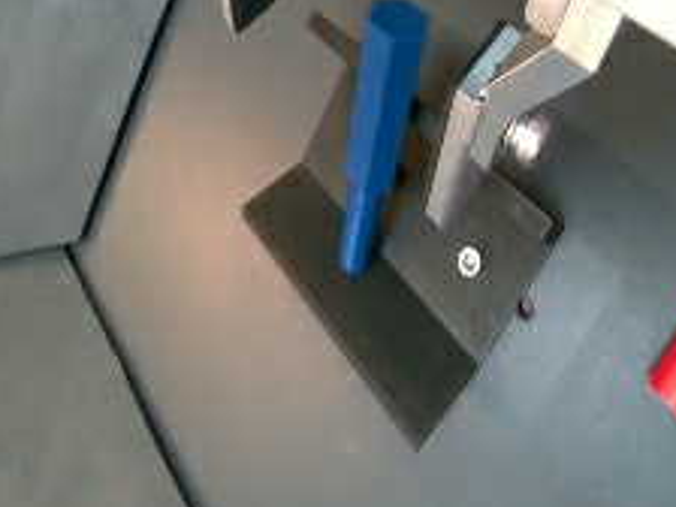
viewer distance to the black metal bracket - 9 inches
